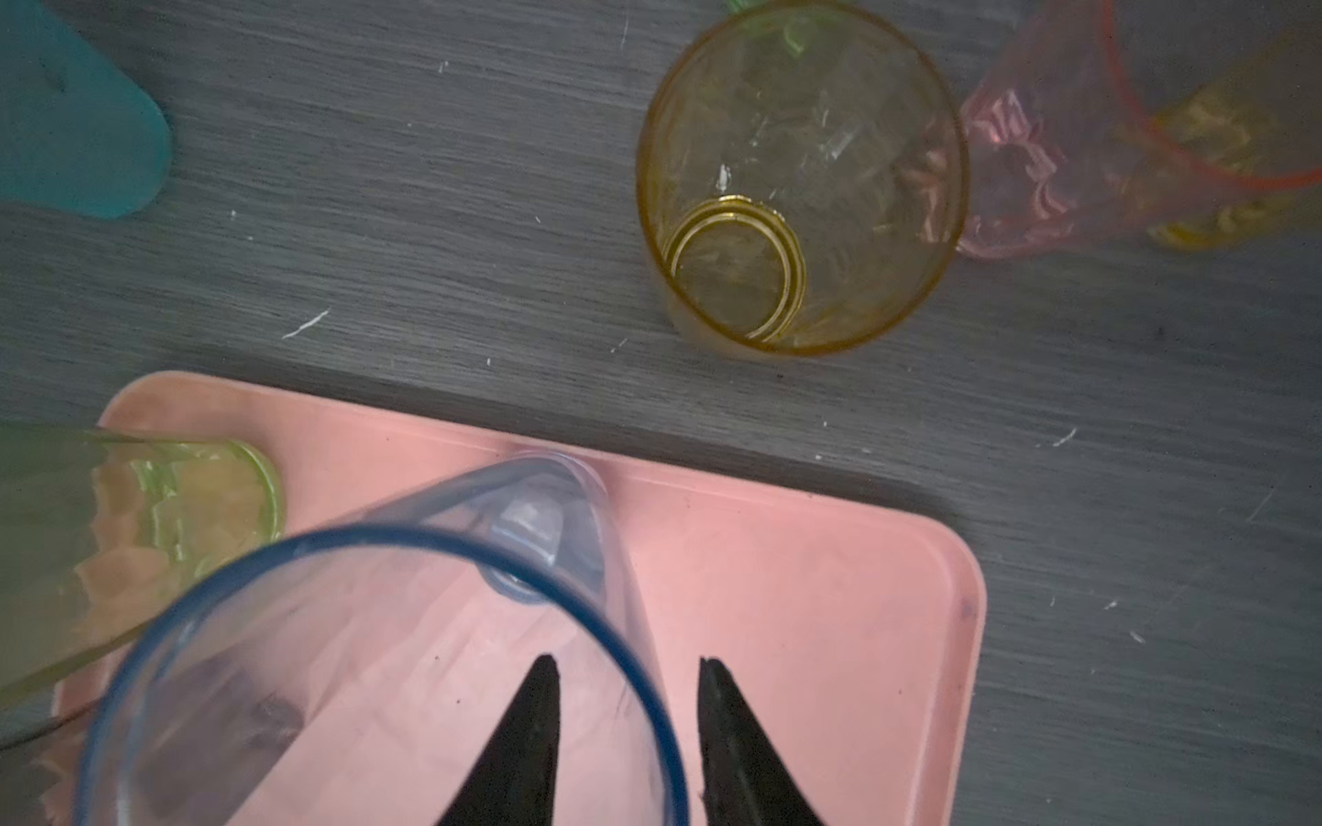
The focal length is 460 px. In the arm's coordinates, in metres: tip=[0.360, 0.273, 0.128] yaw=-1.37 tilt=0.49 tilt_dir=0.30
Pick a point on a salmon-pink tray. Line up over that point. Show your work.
Salmon-pink tray: at (833, 595)
Going straight down, the gripper lands at: (643, 544)
Gap right in the image ≈ 0.085 m
Gap up in the image ≈ -0.021 m
Image right, in the arm's axes = (cos(yaw), sin(yaw)) = (cos(-1.37), sin(-1.37)) = (0.199, -0.980)
Image up, in the arm's axes = (-sin(yaw), cos(yaw)) = (0.980, 0.199)
Move = gap right × image right + gap up × image up = 0.085 × (0.199, -0.980) + (-0.021) × (0.980, 0.199) = (-0.004, -0.087) m
New position = tip + move = (0.360, 0.273) + (-0.004, -0.087) = (0.356, 0.186) m
Length of the move = √((-0.004)² + (-0.087)²) = 0.087 m
Lined up before the move (within 0.02 m)? 0.087 ≥ 0.02, so no
